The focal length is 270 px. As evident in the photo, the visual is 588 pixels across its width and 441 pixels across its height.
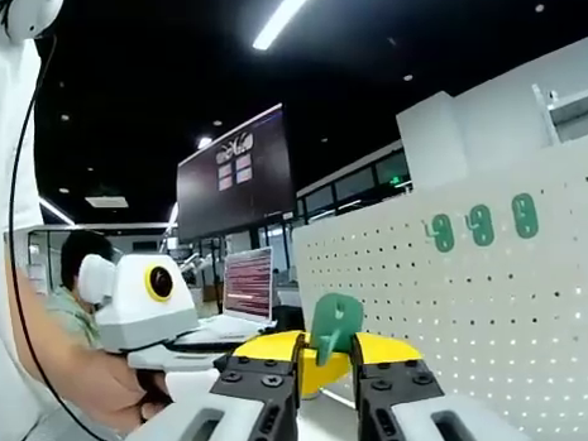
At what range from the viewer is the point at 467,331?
9.62 inches

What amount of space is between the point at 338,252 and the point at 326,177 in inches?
175.97

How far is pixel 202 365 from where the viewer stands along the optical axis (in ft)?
0.389

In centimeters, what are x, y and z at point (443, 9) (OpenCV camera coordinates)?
(114.7, -170.2, 138.8)

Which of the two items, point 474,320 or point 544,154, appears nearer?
point 544,154

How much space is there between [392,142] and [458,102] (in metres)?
1.277

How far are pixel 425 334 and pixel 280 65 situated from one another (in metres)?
2.465

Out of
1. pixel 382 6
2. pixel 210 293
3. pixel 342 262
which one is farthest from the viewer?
pixel 210 293

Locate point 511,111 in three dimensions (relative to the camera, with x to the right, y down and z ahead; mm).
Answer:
(2138, -1077, 1841)

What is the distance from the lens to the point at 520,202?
19.3 cm

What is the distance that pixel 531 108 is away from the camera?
1632mm

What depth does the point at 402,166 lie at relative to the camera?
3532mm

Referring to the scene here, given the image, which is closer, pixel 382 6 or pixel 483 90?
pixel 382 6

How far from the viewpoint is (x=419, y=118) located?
266.3cm

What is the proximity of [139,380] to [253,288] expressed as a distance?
0.761 metres

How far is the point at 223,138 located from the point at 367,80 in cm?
212.9

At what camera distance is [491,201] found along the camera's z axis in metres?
0.222

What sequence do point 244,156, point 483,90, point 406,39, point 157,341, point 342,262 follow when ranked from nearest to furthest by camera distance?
point 157,341
point 342,262
point 244,156
point 406,39
point 483,90

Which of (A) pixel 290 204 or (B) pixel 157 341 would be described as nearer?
(B) pixel 157 341

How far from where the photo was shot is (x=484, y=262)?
0.756 ft

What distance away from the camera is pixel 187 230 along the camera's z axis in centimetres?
101.2

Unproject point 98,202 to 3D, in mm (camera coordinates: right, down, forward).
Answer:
(-4032, -302, 4389)

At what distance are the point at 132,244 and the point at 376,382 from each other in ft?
21.108
